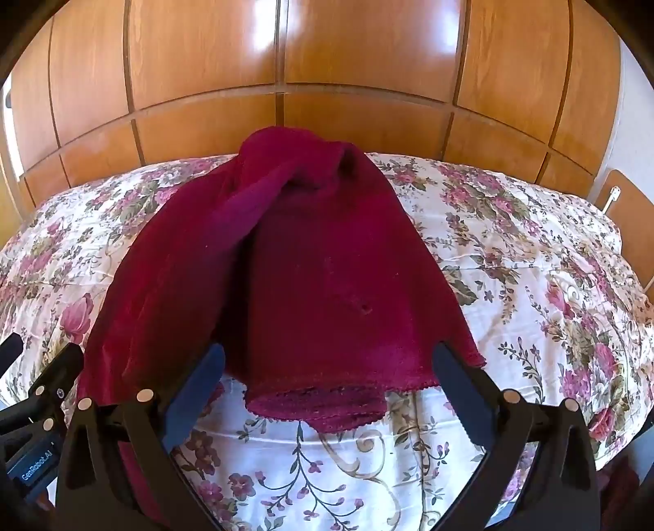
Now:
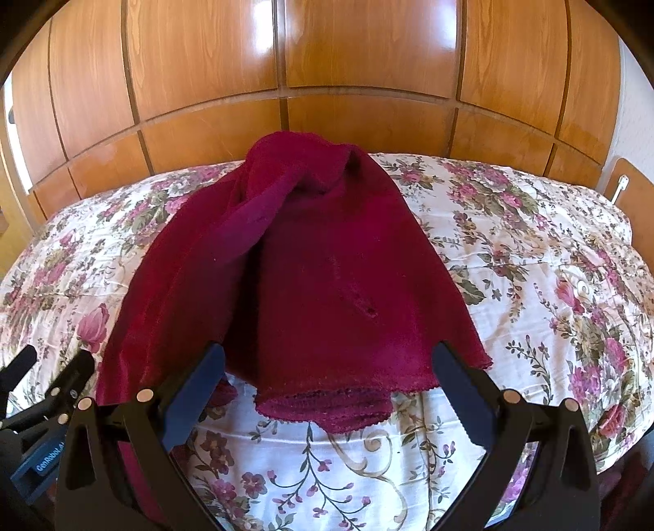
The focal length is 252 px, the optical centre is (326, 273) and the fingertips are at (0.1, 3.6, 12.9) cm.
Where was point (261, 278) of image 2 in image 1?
[252, 272]
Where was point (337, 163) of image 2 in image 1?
[331, 160]
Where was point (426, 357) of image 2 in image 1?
[421, 356]
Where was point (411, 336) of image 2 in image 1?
[406, 335]
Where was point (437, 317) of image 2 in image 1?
[430, 315]
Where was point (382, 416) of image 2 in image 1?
[376, 415]
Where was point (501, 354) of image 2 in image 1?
[494, 355]
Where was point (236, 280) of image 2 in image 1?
[226, 273]
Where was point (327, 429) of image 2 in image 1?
[318, 429]
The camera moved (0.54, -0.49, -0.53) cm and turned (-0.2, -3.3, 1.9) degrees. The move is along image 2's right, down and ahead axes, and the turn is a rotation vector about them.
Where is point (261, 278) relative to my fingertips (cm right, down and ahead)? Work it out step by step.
Match in image 1: (252, 272)
Lens distortion: small
Without the rotation = (252, 272) rotated by (0.2, 3.3, -1.9) degrees = (268, 273)
Disparity in x = 268 - 261 = 7 px, too small to triangulate
Depth by eye ≈ 16.7 cm
Right of the camera ≈ -4.5 cm
Down from the camera ≈ 0.3 cm
From the fingertips = (right, down, depth) - fingertips = (-4.5, 0.3, 16.7) - (0.1, 3.6, 12.9) = (-4.6, -3.3, 3.8) cm
Between the fingers? no
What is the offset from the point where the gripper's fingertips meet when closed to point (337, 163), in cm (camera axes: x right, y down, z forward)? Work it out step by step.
Match in image 1: (331, 160)
Lens distortion: small
Without the rotation = (331, 160) rotated by (0.2, 3.3, -1.9) degrees = (342, 158)
Disparity in x = 342 - 337 = 5 px, too small to triangulate
Depth by eye ≈ 29.8 cm
Right of the camera ≈ 1.3 cm
Down from the camera ≈ -14.0 cm
From the fingertips = (right, down, depth) - fingertips = (1.3, -14.0, 29.8) - (0.1, 3.6, 12.9) = (1.2, -17.6, 16.9) cm
Between the fingers? no
